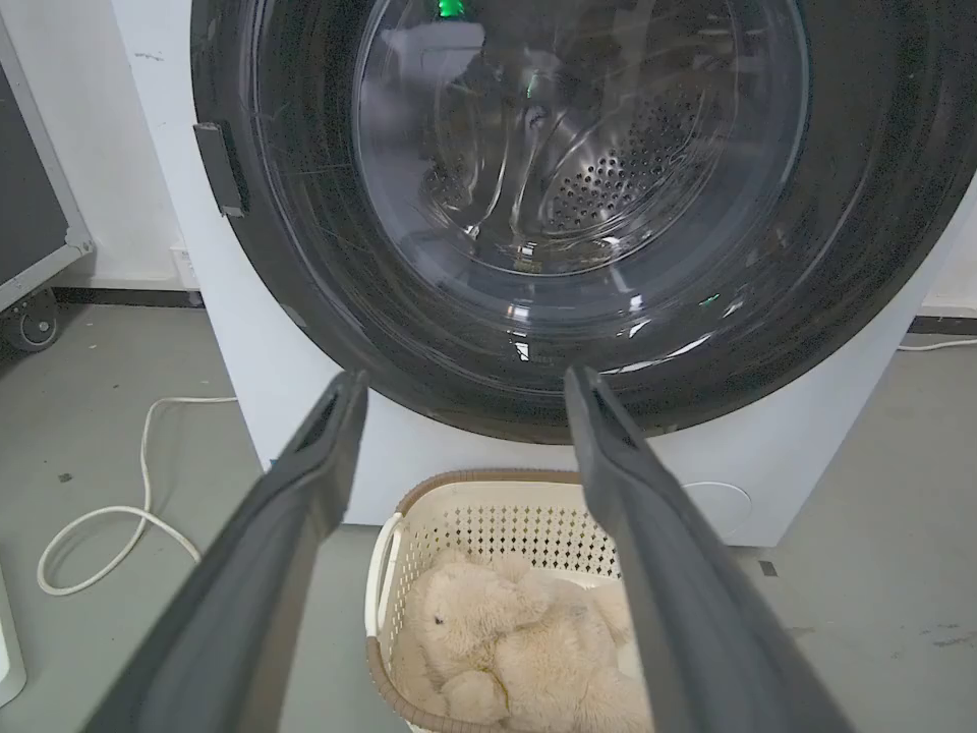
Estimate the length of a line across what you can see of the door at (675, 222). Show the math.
Actual size: about 47.3 cm
Opposite edges: (230, 222), (947, 222)
Size in pixels = 947 - 230 = 717 px
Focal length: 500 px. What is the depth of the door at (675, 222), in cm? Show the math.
Distance = focal length * actual size / size in pixels = 500 * 47.3 / 717 = 33.0 cm
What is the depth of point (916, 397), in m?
0.845
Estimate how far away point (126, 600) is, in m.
0.570
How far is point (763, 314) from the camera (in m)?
0.357
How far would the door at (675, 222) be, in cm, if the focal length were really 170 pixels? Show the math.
Distance = focal length * actual size / size in pixels = 170 * 47.3 / 717 = 11.2 cm
